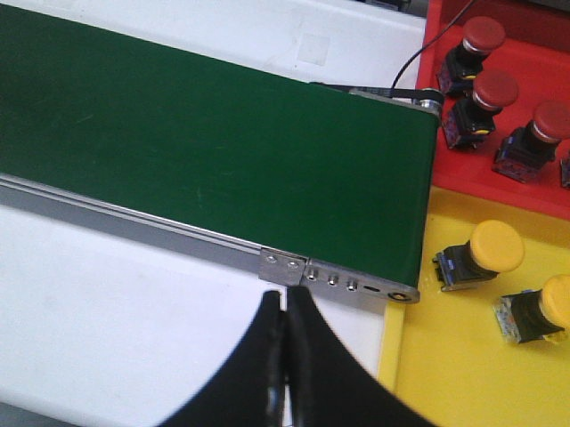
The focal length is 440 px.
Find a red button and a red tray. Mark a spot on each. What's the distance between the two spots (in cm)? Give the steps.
Red button: at (484, 33), depth ≈ 39.5 cm
Red tray: at (535, 51), depth ≈ 49.7 cm
Difference across the image ≈ 10.6 cm
Depth difference = 49.7 - 39.5 = 10.2 cm
Distance = √(difference across the image² + depth difference²) = √(10.6² + 10.2²) = 14.7 cm
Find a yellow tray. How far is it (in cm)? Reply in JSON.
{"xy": [448, 362], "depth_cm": 34.5}
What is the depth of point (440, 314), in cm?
36.1
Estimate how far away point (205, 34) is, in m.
0.474
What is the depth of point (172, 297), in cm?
35.1
